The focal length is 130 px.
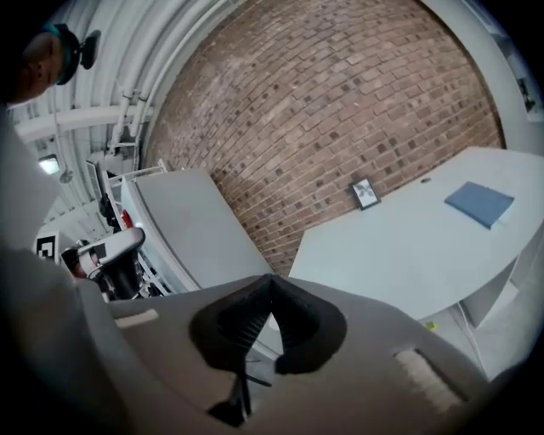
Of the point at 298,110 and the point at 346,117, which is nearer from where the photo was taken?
the point at 346,117

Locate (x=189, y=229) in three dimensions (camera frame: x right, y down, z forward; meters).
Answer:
(-0.411, 0.082, 0.577)

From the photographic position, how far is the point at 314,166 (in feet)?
2.091

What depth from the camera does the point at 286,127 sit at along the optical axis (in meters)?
0.606

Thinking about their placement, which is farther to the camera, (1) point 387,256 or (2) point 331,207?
(2) point 331,207

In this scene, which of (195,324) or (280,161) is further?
(280,161)

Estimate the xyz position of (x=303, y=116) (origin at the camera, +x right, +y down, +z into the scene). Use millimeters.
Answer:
(166, -494, 555)

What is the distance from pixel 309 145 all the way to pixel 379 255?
57.4 cm

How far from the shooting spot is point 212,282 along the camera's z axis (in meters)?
0.552

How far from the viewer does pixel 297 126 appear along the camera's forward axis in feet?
1.930

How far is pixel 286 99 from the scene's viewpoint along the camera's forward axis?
547 millimetres

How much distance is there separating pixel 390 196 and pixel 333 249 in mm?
411

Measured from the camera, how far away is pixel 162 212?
1.628 feet

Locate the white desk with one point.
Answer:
(399, 254)

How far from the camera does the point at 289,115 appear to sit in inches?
22.67

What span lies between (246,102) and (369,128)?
2.244 feet

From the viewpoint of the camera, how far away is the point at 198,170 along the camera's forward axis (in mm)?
781

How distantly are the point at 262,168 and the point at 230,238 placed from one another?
18.58 inches
